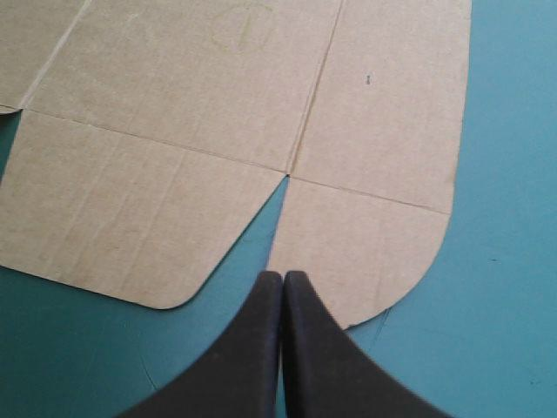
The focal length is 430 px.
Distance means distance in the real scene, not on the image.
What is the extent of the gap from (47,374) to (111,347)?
0.101ft

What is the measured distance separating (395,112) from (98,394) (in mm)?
239

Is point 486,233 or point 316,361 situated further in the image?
point 486,233

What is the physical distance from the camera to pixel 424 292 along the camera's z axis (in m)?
0.24

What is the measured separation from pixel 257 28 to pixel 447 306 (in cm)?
22.7

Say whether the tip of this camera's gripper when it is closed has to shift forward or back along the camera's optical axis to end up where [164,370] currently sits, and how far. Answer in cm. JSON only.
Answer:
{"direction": "forward", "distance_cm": 9.2}

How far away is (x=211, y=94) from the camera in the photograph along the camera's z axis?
0.945 ft

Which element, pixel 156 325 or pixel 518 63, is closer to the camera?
pixel 156 325

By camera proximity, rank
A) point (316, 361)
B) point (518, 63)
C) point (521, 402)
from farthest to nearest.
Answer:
point (518, 63) > point (521, 402) > point (316, 361)

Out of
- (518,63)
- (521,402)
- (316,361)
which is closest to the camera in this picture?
(316,361)

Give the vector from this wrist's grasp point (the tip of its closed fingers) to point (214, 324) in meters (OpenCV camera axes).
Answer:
(-0.034, 0.039, 0.103)

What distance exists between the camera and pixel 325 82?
0.985 ft

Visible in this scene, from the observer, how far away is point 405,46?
0.32m

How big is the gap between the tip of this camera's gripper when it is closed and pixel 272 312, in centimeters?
2.9

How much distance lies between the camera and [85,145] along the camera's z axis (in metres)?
0.26

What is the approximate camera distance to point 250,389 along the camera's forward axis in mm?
66

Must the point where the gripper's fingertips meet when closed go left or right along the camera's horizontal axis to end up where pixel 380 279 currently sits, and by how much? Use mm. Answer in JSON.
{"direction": "right", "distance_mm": 56}

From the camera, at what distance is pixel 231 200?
0.836 feet

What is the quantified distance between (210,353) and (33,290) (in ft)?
0.62

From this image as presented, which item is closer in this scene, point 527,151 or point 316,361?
point 316,361

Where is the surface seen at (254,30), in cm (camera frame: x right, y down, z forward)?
(-1.7, -11.6, 31.7)

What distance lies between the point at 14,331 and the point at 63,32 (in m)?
0.20

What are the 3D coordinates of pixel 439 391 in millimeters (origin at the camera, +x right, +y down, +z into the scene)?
(81, 102, 219)

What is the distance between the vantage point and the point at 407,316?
0.23 meters

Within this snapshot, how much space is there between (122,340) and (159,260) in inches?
1.71

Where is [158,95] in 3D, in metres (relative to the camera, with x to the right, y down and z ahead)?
(-0.078, -0.062, 0.284)

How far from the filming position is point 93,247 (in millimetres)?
237
